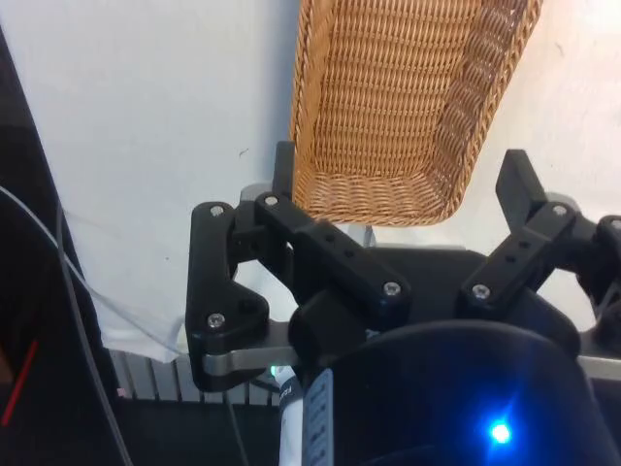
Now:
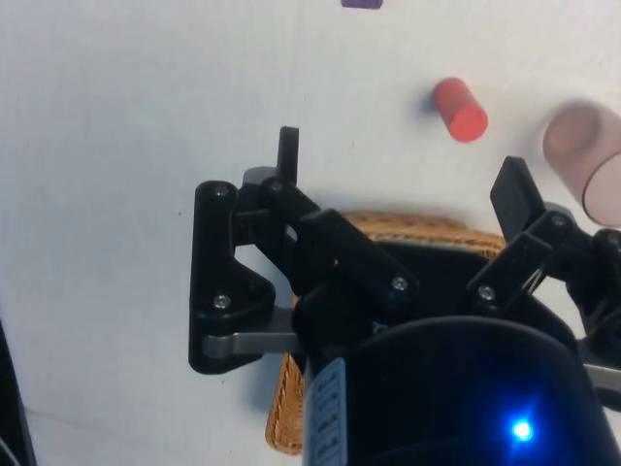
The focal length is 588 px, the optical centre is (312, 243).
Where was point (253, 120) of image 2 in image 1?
out of view
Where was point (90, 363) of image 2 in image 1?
[106, 127]
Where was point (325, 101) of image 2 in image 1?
out of view
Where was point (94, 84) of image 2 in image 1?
out of view
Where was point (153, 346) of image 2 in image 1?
[165, 108]
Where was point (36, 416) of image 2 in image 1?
[62, 186]
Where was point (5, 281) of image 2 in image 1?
[12, 27]
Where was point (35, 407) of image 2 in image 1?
[60, 175]
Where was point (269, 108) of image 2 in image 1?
out of view
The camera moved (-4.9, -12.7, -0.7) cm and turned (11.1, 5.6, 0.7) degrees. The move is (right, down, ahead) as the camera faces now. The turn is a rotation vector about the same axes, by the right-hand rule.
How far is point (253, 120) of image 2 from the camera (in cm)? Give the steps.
Same point in image 1: out of view, so can't triangulate
Estimated depth ≈ 49.0 cm
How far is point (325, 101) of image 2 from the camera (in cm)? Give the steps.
Same point in image 1: out of view, so can't triangulate
Estimated depth ≈ 48.4 cm
